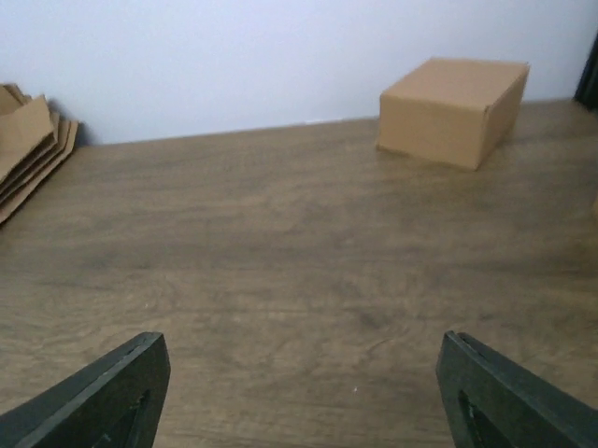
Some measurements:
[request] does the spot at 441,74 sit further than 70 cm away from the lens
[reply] no
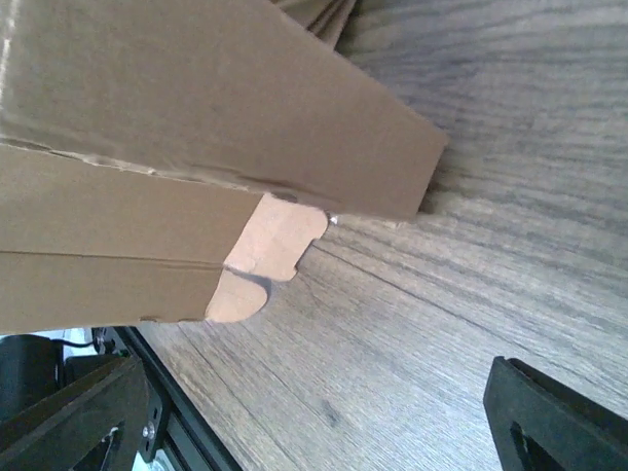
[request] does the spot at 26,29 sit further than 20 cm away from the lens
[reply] no
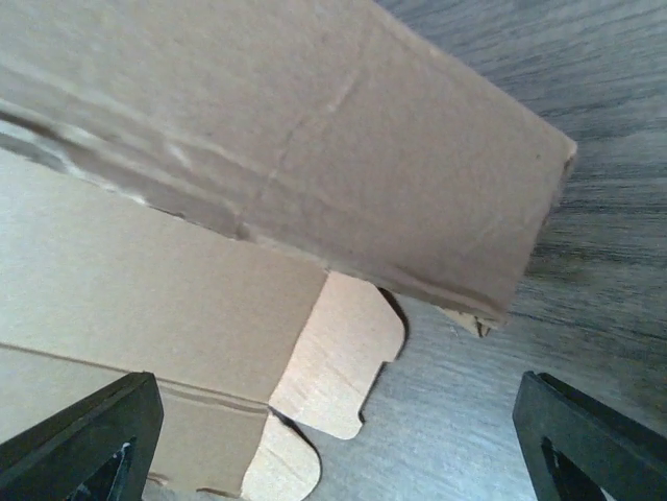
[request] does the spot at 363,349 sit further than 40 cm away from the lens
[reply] no
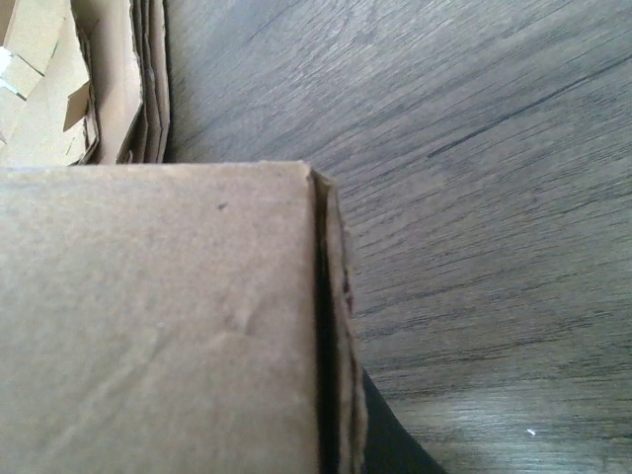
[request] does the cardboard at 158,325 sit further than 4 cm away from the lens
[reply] yes
